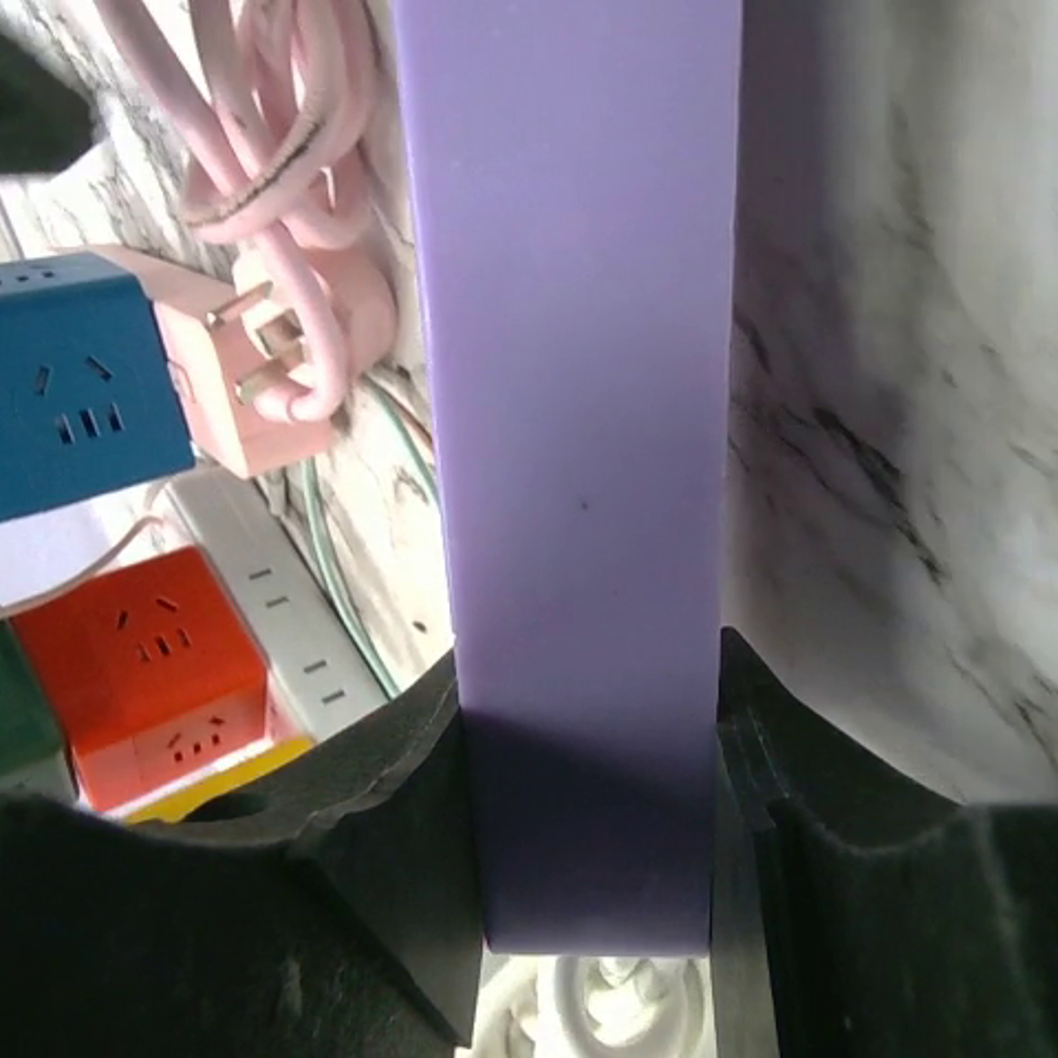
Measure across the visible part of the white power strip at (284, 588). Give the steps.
Physical size ≈ 2.6 cm
Opposite edges: (243, 614), (309, 574)
Apparent size = sqrt((309 - 243)^2 + (614 - 574)^2) = 77 px
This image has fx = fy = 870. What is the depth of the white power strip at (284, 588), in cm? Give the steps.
Depth = focal length * physical size / apparent size = 870 * 2.6 / 77 = 29.4 cm
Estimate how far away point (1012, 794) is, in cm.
12.4
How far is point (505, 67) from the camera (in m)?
0.076
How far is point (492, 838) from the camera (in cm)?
10.9
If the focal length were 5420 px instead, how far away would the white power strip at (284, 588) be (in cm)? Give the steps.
Depth = focal length * physical size / apparent size = 5420 * 2.6 / 77 = 183.0 cm
